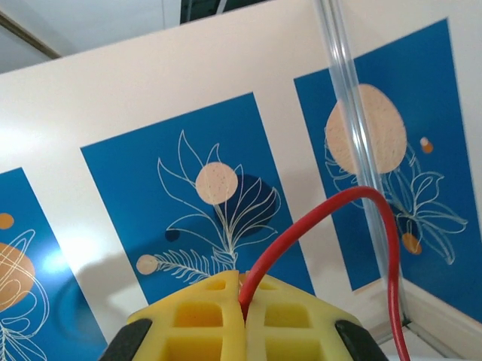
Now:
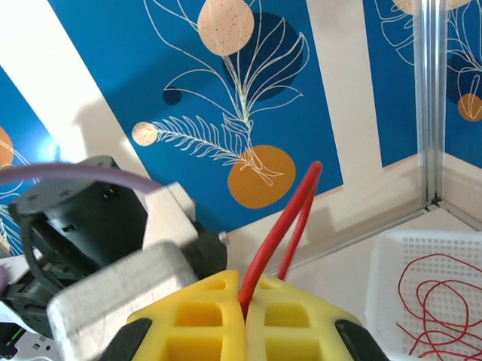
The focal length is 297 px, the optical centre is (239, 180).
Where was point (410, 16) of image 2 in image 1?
[354, 175]
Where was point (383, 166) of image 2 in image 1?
[353, 290]
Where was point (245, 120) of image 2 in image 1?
[230, 253]
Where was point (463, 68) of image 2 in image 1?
[398, 213]
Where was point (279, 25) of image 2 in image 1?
[256, 183]
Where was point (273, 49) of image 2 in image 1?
[252, 199]
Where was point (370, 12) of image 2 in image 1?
[324, 173]
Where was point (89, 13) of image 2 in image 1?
[117, 177]
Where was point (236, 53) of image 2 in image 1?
[224, 202]
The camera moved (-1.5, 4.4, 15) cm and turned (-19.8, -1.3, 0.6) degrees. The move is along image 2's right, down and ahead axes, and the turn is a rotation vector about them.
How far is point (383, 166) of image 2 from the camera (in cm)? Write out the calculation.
Match in image 1: (353, 290)
Lens distortion: small
Corrected for the turn = (353, 290) rotated by (19.8, 1.3, -0.6) degrees = (354, 182)
Disparity in x = 354 - 383 = -29 px
Pixels from centre = 354 - 239 = 115 px
Depth = (focal length * move right - pixels from centre * move ahead) / disparity = (297 * (-1.5) - 115 * 15) / (-29) = (-445.5 - 1725) / (-29) = -2170.5 / (-29) = 74.8 cm
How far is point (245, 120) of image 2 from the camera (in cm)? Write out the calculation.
Match in image 1: (230, 253)
Lens distortion: small
Corrected for the turn = (230, 253) rotated by (19.8, 1.3, -0.6) degrees = (237, 149)
Disparity in y = 149 - 120 = 29 px
Pixels from centre = 149 - 180 = -31 px
Depth = (focal length * move down - pixels from centre * move ahead) / disparity = (297 * 4.4 - (-31) * 15) / 29 = (1306.8 - (-465)) / 29 = 1771.8 / 29 = 61.1 cm
